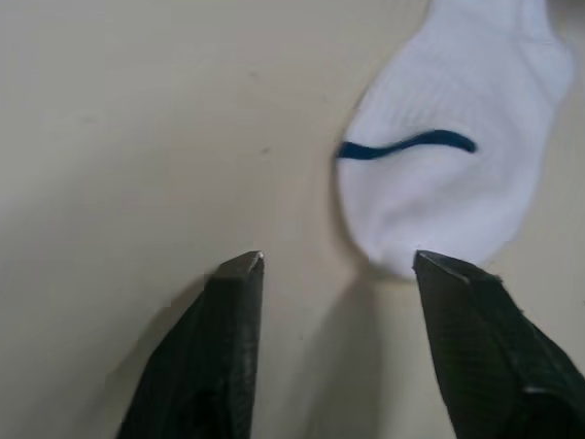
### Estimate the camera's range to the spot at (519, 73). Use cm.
20 cm

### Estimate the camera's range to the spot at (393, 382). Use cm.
10 cm

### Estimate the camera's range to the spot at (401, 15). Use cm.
18 cm

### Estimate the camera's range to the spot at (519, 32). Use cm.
23 cm

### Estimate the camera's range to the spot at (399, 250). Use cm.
12 cm

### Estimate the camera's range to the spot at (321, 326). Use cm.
10 cm

